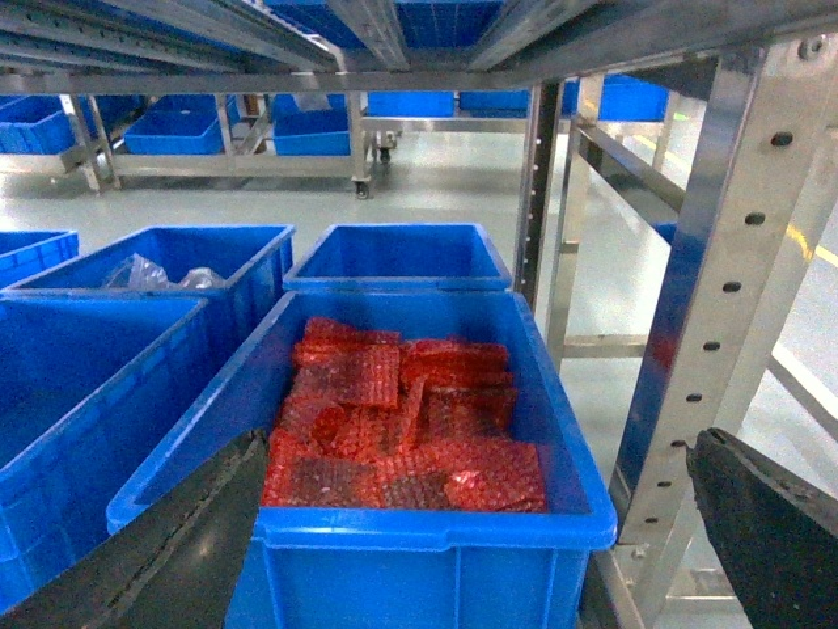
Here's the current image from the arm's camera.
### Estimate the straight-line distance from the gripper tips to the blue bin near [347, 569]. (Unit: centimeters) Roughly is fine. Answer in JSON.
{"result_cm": 31}

